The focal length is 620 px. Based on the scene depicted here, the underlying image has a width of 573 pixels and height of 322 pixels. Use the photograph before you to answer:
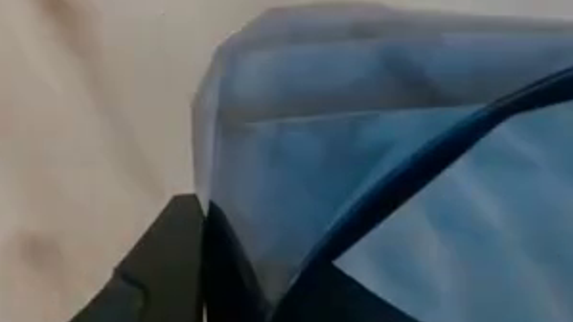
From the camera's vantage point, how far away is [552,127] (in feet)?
0.796

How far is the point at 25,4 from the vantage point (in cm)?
23.0

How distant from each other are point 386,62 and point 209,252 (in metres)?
0.159

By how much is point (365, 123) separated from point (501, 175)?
0.053 meters

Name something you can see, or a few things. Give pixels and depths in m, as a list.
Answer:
- translucent blue cup [472,192]: 0.248 m

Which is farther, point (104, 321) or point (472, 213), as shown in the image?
point (472, 213)

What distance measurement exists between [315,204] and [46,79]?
0.118m

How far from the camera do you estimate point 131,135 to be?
242 mm

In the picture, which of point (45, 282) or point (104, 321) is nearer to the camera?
point (104, 321)

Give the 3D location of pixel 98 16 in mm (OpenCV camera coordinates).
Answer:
(-73, -56, 231)

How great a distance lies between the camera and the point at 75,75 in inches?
9.31

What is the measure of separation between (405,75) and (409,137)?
23 millimetres

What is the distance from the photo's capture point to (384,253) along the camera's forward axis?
253mm

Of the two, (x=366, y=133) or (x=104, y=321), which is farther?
(x=366, y=133)

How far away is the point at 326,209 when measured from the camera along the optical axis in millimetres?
251

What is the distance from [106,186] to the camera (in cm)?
24.7

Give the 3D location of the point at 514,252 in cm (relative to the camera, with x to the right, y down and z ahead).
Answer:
(8.3, 3.3, 25.2)

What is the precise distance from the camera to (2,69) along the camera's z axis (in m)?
0.236
